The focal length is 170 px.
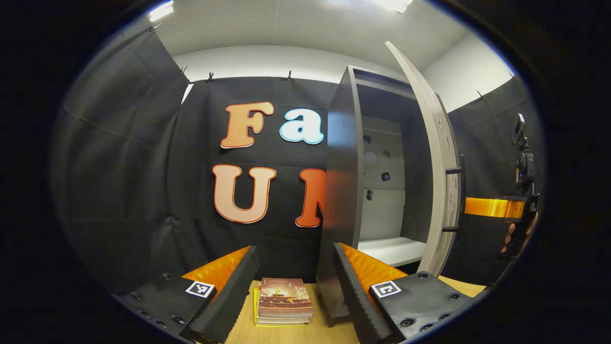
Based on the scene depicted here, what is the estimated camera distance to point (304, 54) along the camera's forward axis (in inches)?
66.57

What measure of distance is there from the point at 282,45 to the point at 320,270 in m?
2.732

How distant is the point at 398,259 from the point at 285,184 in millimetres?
553

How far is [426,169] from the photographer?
512 millimetres

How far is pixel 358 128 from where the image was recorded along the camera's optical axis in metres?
0.365

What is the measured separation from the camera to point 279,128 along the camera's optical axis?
79.0 centimetres

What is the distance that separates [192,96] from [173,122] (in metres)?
0.252

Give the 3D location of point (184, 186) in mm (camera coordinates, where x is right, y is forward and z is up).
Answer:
(-608, 673, -87)

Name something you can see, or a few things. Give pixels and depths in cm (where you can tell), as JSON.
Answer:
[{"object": "tall dark grey cabinet", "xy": [339, 200], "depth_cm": 44.9}, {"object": "white shelf", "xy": [390, 248], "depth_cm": 45.4}, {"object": "light wood-grain counter", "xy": [281, 341]}, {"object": "reddish-brown cover", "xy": [283, 307]}]

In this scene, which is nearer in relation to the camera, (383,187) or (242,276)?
(242,276)

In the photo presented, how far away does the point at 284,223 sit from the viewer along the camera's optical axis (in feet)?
2.291

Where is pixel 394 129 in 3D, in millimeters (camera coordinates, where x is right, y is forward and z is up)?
(422, 681, 227)

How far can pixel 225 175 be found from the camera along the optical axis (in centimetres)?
71.0

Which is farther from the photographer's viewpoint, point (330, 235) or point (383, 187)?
point (383, 187)

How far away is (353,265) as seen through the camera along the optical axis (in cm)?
10.5

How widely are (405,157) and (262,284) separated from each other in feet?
2.821

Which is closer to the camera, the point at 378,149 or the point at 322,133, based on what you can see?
the point at 378,149

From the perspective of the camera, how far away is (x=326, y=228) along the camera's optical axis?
1.797 feet
